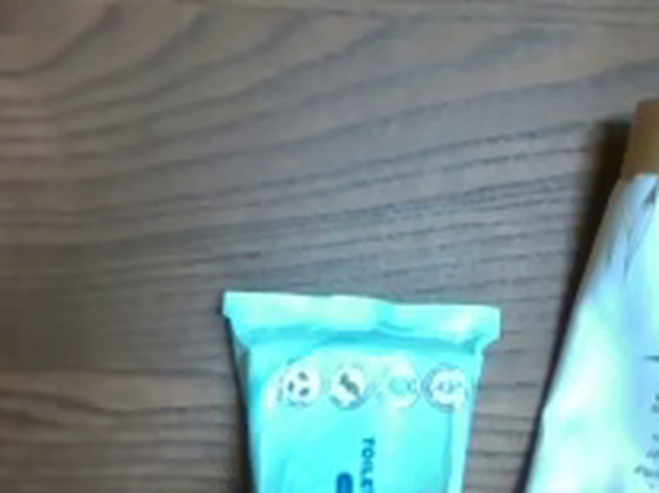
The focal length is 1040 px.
From the viewpoint of this photo, the point at 437,415 is 0.32 m away.
The camera depth at the point at 55,383 is 0.33 m.
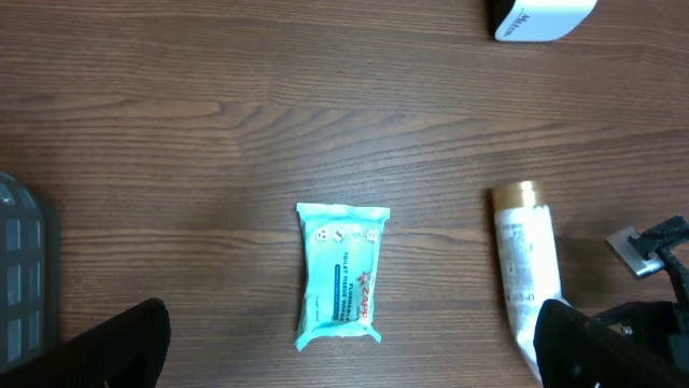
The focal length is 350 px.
From the viewpoint of this photo, the point at 458,328 is 0.35 m away.
The camera depth at the point at 290,354 is 0.33 m.
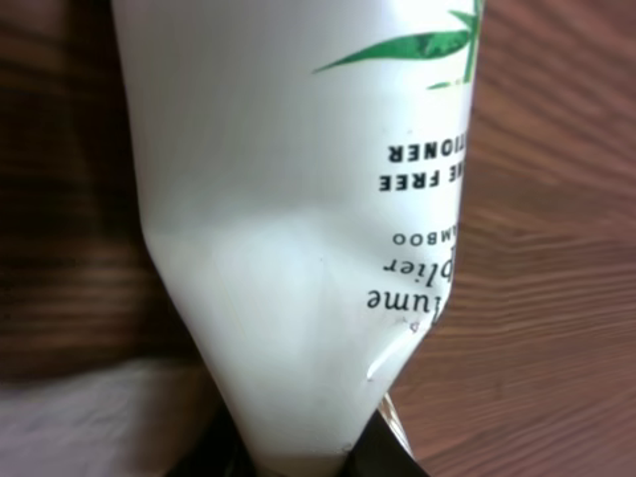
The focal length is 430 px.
From the viewpoint of this photo, the point at 468,366 is 0.17 m away.
The camera depth at the point at 15,174 is 0.07 m.
